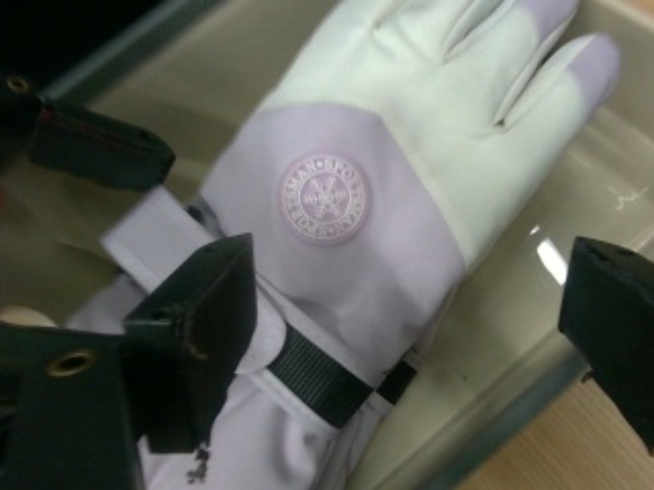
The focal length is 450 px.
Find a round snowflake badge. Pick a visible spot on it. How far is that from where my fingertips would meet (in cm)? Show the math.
Where the fingertips would meet: at (400, 270), depth ≈ 11.2 cm
Round snowflake badge: at (323, 197), depth ≈ 14.2 cm
Forward = object depth − fingertip depth = 14.2 − 11.2 = 3.0 cm
Right of the fingertips ≈ -2.2 cm
Down from the fingertips ≈ -2.2 cm
Distance = √(forward² + right² + down²) = √(3.0² + (-2.2)² + (-2.2)²) = 4.3 cm
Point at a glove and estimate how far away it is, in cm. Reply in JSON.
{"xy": [372, 154], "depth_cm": 14.5}
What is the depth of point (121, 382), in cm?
6.2
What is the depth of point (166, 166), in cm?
15.5
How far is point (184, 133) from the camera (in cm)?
21.2
